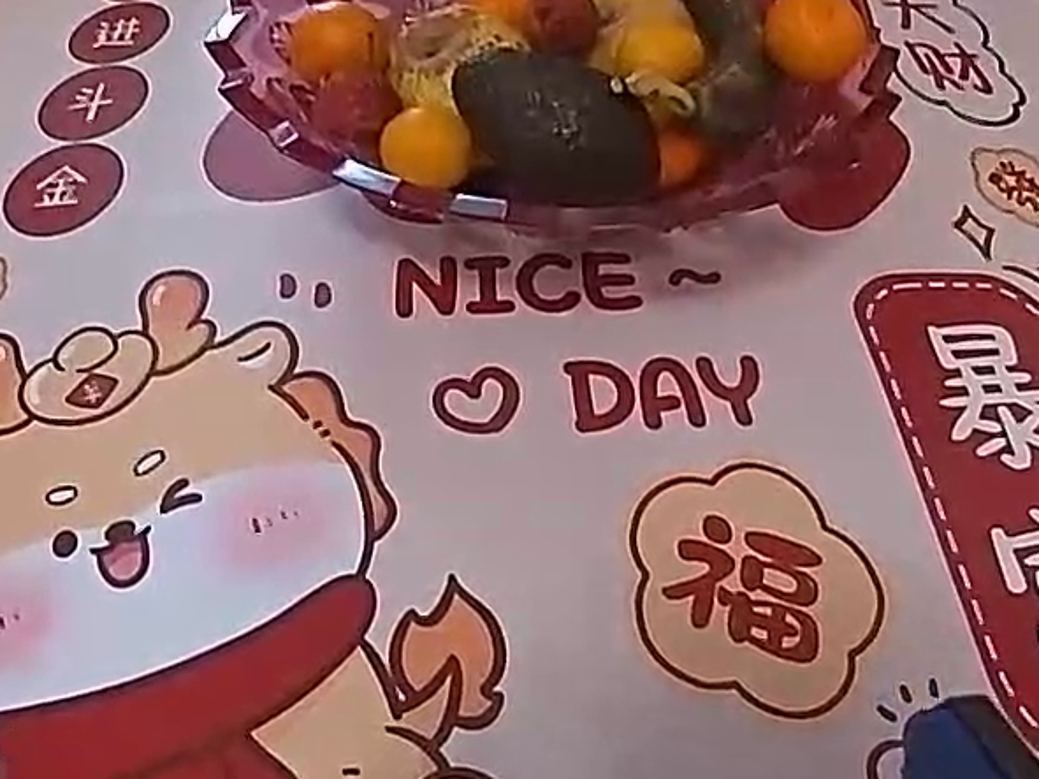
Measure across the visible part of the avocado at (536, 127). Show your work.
Actual size ≈ 6.8 cm
Opposite edges: (466, 127), (654, 127)
Apparent size = 654 − 466 = 188 px
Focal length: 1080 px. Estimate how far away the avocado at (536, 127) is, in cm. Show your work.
Depth = focal length × actual size ÷ apparent size = 1080 × 6.8 ÷ 188 = 39.1 cm
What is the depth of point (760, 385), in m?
0.374
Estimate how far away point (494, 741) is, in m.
0.292
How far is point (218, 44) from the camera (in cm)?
39.6
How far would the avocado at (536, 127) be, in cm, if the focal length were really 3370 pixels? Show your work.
Depth = focal length × actual size ÷ apparent size = 3370 × 6.8 ÷ 188 = 121.9 cm
